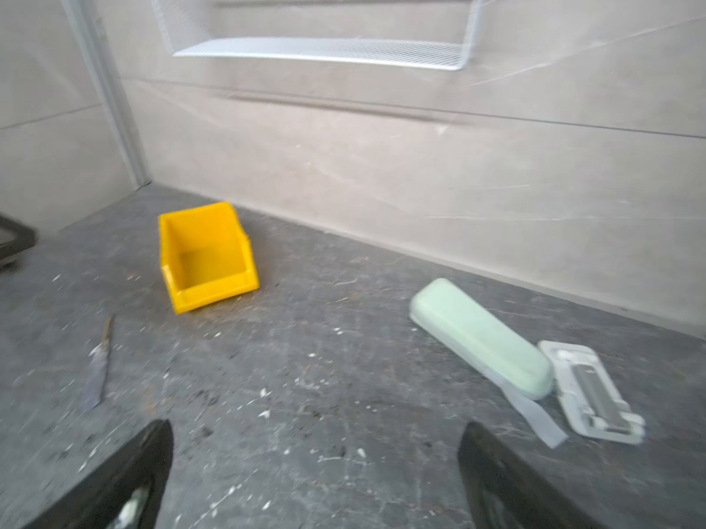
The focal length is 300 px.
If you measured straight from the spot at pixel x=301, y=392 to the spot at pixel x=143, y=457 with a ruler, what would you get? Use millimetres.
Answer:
approx. 291 millimetres
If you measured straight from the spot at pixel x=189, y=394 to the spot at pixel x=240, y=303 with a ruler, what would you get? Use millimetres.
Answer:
approx. 140 millimetres
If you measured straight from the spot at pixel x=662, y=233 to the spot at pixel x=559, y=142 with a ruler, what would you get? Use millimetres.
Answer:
approx. 189 millimetres
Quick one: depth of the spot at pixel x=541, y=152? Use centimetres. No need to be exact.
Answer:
approx. 45 centimetres
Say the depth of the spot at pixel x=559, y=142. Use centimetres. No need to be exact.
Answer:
approx. 44 centimetres
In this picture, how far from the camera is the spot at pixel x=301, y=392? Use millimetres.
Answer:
approx. 345 millimetres
